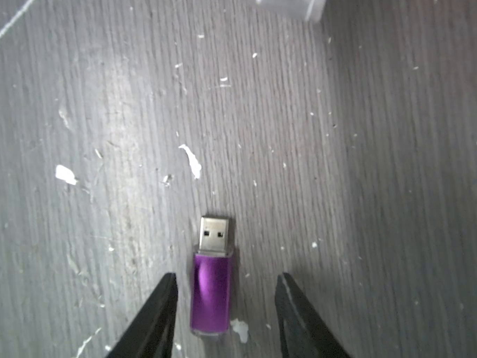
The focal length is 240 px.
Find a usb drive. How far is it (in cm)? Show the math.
Position in the image: (210, 294)
Endpoints: (193, 274), (232, 276)
Size in pixels = sqrt((232 - 193)^2 + (276 - 274)^2) = 39 px
Actual size ≈ 1.7 cm
Distance = focal length * actual size / size in pixels = 240 * 1.7 / 39 = 10.5 cm
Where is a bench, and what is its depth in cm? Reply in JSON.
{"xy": [53, 120], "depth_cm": 11.1}
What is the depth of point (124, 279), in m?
0.109
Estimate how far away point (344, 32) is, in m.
0.104
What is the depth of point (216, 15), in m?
0.107
